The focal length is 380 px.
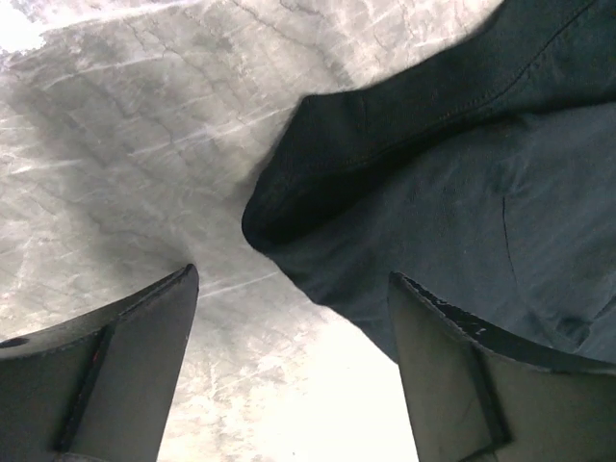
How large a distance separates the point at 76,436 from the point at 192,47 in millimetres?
101

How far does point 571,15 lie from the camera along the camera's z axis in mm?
146

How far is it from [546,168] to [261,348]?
16.5cm

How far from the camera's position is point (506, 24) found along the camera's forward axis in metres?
0.139

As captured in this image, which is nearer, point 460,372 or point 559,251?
point 460,372

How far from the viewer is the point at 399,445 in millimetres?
337

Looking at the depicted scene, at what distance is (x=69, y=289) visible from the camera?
138 mm

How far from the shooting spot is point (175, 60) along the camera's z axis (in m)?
0.109

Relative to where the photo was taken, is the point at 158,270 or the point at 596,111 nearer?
the point at 158,270

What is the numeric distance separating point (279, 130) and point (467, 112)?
0.252 feet

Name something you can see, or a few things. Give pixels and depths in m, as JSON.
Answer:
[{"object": "black t-shirt", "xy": [462, 192], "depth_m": 0.170}]

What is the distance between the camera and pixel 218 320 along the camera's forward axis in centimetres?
17.3

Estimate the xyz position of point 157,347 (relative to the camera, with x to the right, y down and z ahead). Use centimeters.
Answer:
(-4.4, 3.4, 11.1)

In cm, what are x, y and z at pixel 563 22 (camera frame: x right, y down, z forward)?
(10.1, -8.3, 14.7)

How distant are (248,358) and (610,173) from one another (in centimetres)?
21.4

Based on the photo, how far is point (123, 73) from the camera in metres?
0.106

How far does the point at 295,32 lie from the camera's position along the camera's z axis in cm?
11.6

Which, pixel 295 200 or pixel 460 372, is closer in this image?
pixel 460 372
